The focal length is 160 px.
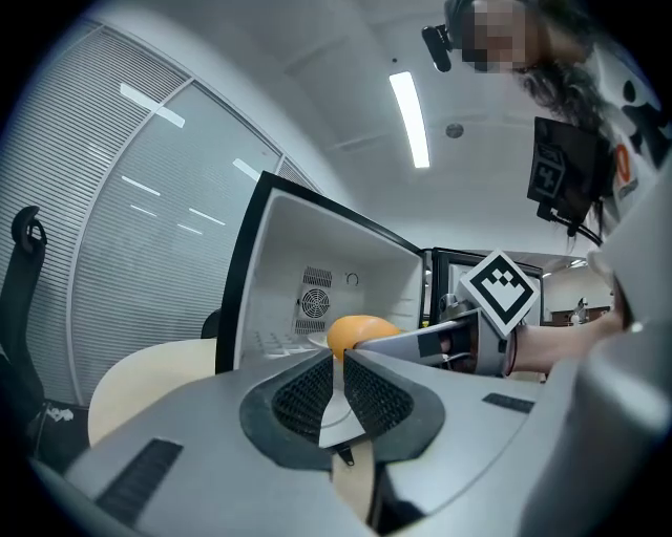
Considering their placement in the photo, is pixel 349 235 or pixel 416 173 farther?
pixel 416 173

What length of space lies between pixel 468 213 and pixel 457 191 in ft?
1.62

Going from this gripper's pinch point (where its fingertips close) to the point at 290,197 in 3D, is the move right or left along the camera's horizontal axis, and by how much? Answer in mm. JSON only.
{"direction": "left", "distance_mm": 75}

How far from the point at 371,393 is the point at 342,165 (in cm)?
294.5

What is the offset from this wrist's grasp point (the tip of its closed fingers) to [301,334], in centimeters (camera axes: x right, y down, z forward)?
(-10.3, 12.0, 28.9)

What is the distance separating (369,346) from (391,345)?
0.065ft

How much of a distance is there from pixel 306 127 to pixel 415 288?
2323 mm

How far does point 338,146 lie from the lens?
2.14 metres

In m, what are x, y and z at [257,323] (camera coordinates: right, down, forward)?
(-0.189, 0.130, 0.342)

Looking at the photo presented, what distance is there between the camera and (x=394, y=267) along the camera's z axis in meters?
0.43

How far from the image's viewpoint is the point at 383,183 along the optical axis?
9.609 ft

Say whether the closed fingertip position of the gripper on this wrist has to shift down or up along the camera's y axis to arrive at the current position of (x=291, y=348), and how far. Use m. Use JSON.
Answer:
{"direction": "down", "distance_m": 0.090}

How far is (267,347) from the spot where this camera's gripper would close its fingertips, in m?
0.20

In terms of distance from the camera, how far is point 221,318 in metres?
0.15

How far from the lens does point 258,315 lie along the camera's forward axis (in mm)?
347

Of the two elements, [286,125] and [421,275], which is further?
[286,125]

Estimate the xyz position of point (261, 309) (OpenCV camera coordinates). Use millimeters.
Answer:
(-181, 98, 352)

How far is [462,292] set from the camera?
12.8 centimetres

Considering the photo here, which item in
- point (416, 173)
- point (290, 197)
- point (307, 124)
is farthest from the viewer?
point (416, 173)

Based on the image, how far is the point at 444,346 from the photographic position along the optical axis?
119 millimetres

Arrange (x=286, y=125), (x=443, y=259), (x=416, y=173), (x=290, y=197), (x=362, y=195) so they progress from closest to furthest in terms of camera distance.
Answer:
(x=290, y=197), (x=443, y=259), (x=286, y=125), (x=416, y=173), (x=362, y=195)

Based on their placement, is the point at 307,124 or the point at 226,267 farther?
the point at 307,124

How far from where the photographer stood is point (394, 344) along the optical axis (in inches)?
5.04

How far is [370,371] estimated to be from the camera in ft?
0.25

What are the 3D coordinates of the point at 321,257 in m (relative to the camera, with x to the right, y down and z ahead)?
(-0.044, -0.033, 0.438)

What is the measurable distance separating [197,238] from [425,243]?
302.8 centimetres

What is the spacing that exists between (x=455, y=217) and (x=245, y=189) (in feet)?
10.21
